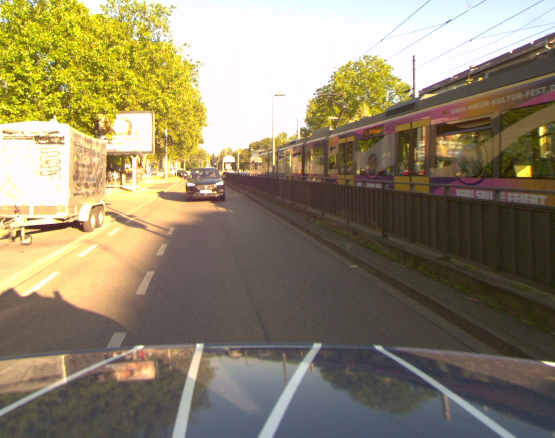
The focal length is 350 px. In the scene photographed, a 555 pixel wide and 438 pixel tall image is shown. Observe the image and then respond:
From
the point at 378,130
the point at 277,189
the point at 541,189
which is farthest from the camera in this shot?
the point at 277,189

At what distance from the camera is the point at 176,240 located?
8.06 metres

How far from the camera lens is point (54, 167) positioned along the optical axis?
6.54 m

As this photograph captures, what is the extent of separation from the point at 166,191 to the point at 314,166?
11.6m

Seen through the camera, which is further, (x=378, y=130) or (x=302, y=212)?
(x=378, y=130)

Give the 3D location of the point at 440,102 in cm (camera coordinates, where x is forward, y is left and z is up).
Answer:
(920, -381, 287)

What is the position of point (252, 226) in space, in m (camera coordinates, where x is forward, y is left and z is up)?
(10.05, 0.81, -0.20)

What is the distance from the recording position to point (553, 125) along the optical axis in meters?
6.42

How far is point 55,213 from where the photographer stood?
671cm

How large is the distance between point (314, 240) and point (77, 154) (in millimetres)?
5653

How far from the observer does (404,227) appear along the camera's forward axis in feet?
18.2

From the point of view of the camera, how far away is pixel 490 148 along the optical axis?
759 cm

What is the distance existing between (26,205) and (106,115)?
14449mm

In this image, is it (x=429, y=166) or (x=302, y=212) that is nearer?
(x=429, y=166)

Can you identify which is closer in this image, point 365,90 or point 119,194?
point 119,194

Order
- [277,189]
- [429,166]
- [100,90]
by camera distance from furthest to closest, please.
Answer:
[100,90]
[277,189]
[429,166]

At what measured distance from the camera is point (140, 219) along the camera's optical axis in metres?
11.2

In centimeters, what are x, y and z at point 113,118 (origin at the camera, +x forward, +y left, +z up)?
(1848, 974, 588)

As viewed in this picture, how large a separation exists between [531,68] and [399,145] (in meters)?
3.81

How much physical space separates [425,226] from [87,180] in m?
7.18

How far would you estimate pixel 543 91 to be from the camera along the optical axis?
21.5 feet

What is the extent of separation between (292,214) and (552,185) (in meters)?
6.01

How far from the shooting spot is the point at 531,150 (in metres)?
9.90
